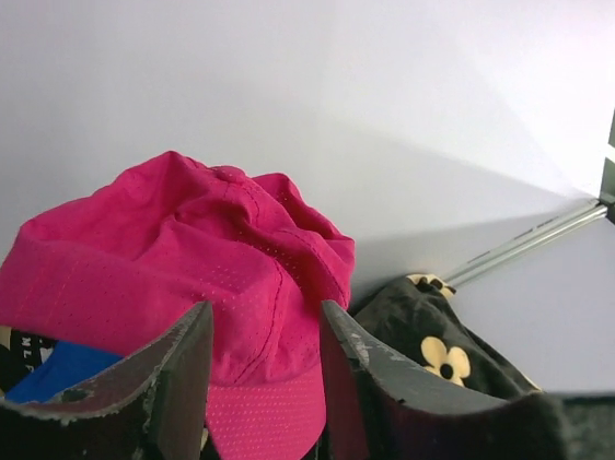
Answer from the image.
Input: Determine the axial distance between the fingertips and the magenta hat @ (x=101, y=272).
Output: About 19 millimeters.
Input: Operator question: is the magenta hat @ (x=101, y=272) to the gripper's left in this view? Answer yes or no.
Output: yes
